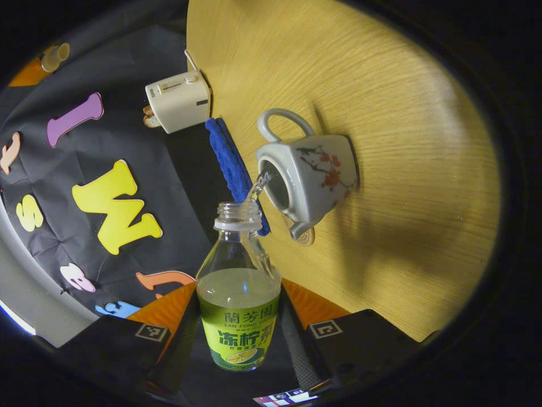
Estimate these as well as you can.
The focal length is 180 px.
Q: So how far away from us is the spot at pixel (318, 207) in this picture? In cm, please. No need to be exact.
A: Approx. 11 centimeters
Q: Between the grey teapot at (312, 175) and the spot at pixel (228, 277), how far is it? In cm, please. No need to be exact.
A: Approx. 8 centimeters
Q: Estimate the distance from the camera to the grey teapot at (312, 175). In cm, please. No need to be exact.
A: Approx. 10 centimeters
